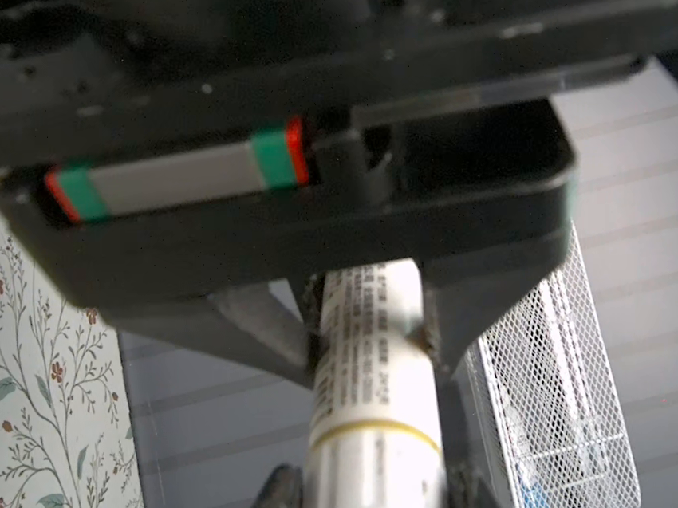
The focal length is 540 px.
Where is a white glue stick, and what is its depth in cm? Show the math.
Position in the image: (378, 466)
Endpoints: (310, 437), (441, 430)
Size in the image = sqrt((441 - 310)^2 + (437 - 430)^2) = 131 px
True size: about 2.2 cm
Depth = focal length * true size / size in the image = 540 * 2.2 / 131 = 9.1 cm
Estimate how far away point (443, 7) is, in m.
0.057
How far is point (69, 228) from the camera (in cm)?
6.3
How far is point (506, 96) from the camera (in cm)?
5.8
